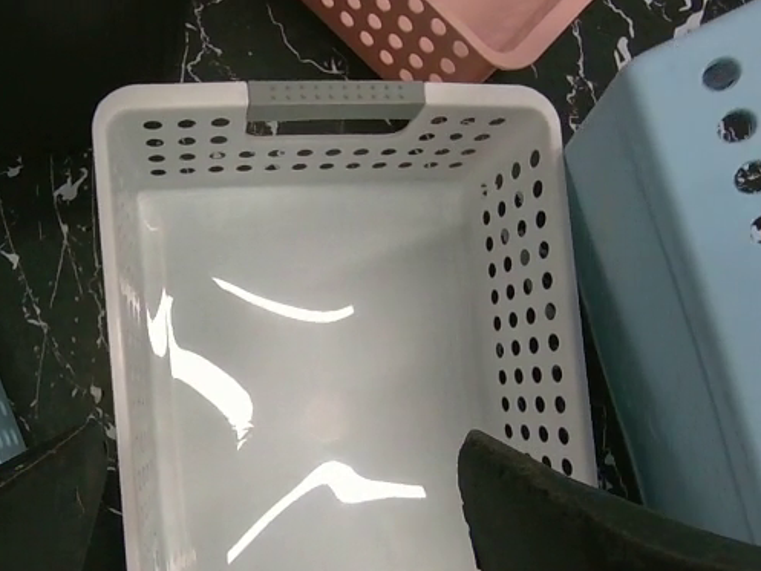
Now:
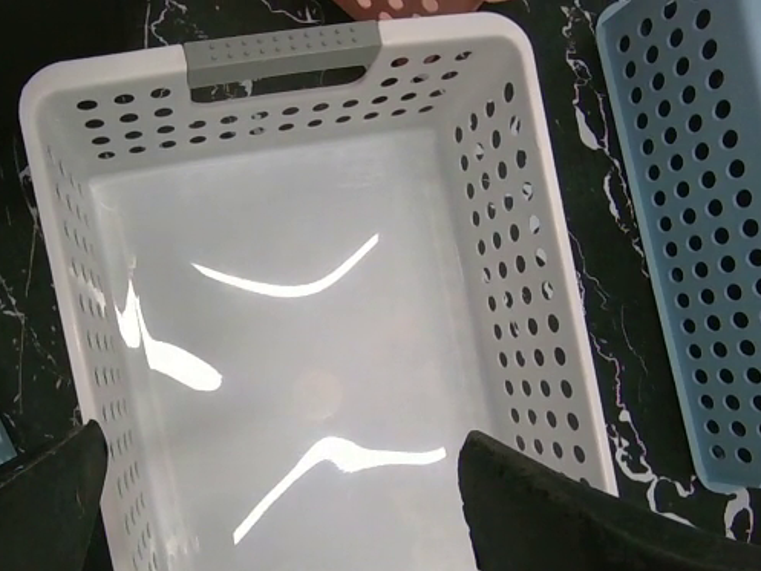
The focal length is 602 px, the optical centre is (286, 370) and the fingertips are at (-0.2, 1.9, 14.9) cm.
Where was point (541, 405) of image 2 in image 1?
[537, 449]
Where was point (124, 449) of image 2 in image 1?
[139, 451]
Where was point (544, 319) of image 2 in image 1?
[548, 369]
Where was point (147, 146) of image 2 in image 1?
[197, 168]
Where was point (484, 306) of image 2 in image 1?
[491, 352]
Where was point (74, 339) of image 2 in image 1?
[116, 335]
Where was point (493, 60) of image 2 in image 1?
[524, 128]
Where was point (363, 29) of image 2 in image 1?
[410, 88]
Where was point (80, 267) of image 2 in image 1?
[126, 270]
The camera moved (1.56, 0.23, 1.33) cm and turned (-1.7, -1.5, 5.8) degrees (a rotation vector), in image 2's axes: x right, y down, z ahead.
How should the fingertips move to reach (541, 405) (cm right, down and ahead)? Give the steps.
In image 1: (537, 449)
Lens distortion: small
With the camera's turn undone = (537, 449) rotated by (1.7, 1.5, -5.8) degrees = (561, 405)
Disparity in x = 561 − 541 = 20 px
Pixels from centre = 561 − 286 = 275 px
Depth = (focal length × move right − pixels from centre × move ahead) ÷ disparity = (602 × 1.56 − 275 × 1.33) ÷ 20 = (939.12 − 365.75) ÷ 20 = 573.37 ÷ 20 = 28.7 cm
Right of the camera = (x − centre x) × depth ÷ focal length = (541 − 286) × 28.7 ÷ 602 = 12.2 cm
Down from the camera = (y − centre y) × depth ÷ focal length = (405 − 370) × 28.7 ÷ 602 = 1.7 cm
From the fingertips = (right, down, depth) − fingertips = (12.2, 1.7, 28.7) − (-0.2, 1.9, 14.9) = (12.4, -0.2, 13.8) cm
Between the fingers? no
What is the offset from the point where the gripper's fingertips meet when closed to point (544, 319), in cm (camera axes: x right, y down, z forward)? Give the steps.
In image 1: (548, 369)
Lens distortion: small
With the camera's turn undone = (548, 369) rotated by (1.7, 1.5, -5.8) degrees = (565, 323)
Disparity in x = 565 − 544 = 21 px
Pixels from centre = 565 − 286 = 279 px
Depth = (focal length × move right − pixels from centre × move ahead) ÷ disparity = (602 × 1.56 − 279 × 1.33) ÷ 21 = (939.12 − 371.07) ÷ 21 = 568.05 ÷ 21 = 27.0 cm
Right of the camera = (x − centre x) × depth ÷ focal length = (544 − 286) × 27.0 ÷ 602 = 11.6 cm
Down from the camera = (y − centre y) × depth ÷ focal length = (319 − 370) × 27.0 ÷ 602 = -2.3 cm
From the fingertips = (right, down, depth) − fingertips = (11.6, -2.3, 27.0) − (-0.2, 1.9, 14.9) = (11.8, -4.2, 12.1) cm
Between the fingers? no
